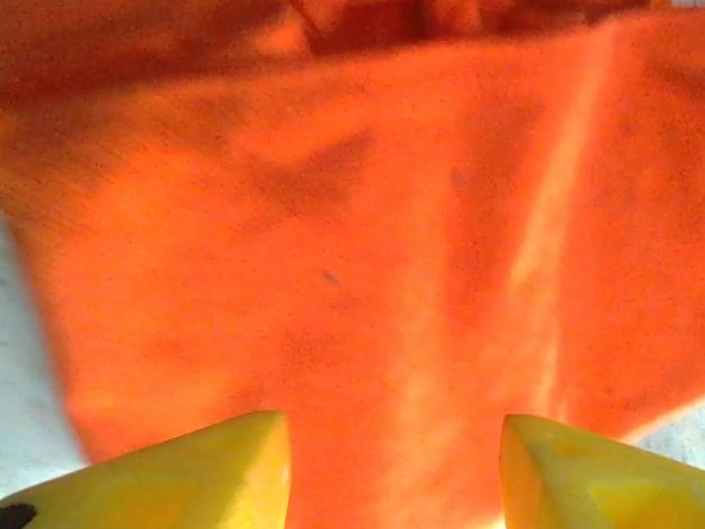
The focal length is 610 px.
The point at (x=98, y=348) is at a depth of 14.2 cm.
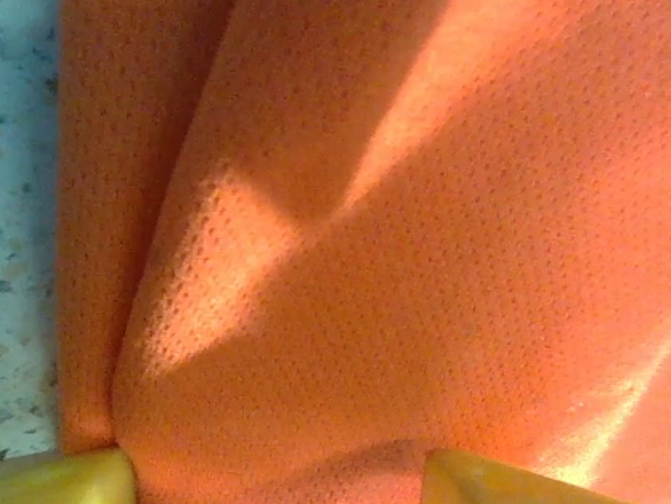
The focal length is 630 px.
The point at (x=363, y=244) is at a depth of 7.7 cm.
